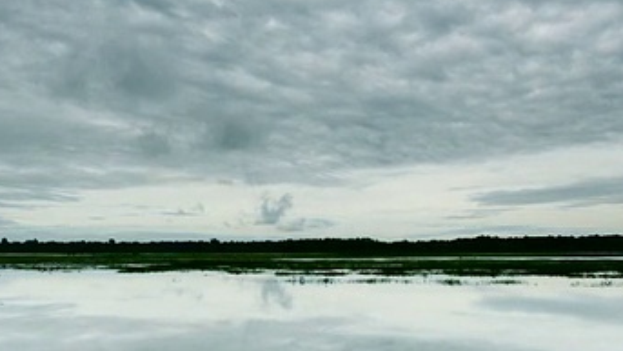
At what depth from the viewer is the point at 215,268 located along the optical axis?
74.9 metres

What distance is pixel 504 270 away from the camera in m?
66.0

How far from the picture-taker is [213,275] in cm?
6112

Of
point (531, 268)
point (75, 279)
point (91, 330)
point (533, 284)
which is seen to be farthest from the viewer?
point (531, 268)

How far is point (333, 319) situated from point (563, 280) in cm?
2725

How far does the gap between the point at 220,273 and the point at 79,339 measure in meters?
38.7

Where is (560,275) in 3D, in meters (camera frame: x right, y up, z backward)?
(20.52, -8.24, -57.08)

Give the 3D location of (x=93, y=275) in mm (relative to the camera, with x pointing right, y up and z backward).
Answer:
(-20462, -9383, -63721)

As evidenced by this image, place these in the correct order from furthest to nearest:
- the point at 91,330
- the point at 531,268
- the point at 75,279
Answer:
the point at 531,268, the point at 75,279, the point at 91,330

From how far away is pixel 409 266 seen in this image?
249ft

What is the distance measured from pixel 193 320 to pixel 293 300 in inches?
342

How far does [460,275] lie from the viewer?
57.3 meters

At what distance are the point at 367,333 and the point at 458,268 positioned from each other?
153ft

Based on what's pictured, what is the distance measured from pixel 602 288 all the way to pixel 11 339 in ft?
115

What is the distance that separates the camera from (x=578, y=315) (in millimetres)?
30106

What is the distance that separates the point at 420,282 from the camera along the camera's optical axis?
49346 millimetres

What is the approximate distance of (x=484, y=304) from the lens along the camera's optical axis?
34666mm

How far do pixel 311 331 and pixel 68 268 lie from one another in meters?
58.1

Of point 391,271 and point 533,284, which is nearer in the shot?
point 533,284

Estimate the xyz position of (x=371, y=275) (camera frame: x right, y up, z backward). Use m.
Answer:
(5.14, -8.60, -59.12)

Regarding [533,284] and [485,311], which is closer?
[485,311]

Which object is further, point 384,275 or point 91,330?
point 384,275

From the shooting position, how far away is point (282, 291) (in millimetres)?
42852
